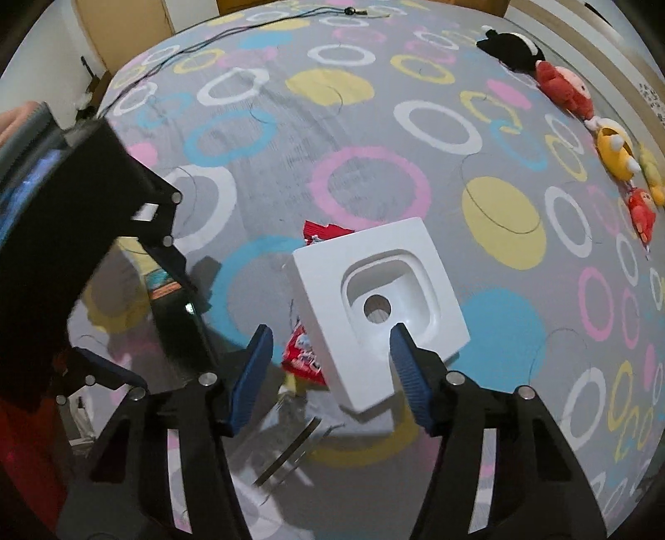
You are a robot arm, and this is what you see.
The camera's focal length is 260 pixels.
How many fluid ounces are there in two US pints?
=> Two US pints contain 32 US fluid ounces.
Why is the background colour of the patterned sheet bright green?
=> It is grey, not bright green.
So which is further, the surface at (377, 152) or the white tray at (378, 308)?
=> the surface at (377, 152)
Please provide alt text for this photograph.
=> A black gripper with blue fingertips is positioned around a white block-shaped object on a sheet patterned with colourful circles.
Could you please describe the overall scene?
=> A gripper reaches toward a white, box-like object with a recessed face and a round hole, which rests on a fabric surface printed with circles and rings. A red wrapper and a clear item lie nearby, and a dark cable runs across the far side of the fabric. Several small plush toys are lined up along the far right edge.
